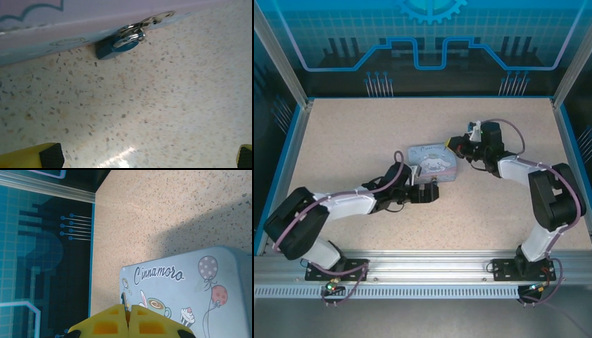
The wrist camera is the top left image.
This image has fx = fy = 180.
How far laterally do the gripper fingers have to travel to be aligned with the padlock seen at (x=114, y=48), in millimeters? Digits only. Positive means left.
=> +23
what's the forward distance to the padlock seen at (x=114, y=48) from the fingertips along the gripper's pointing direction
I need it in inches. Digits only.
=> 2.0
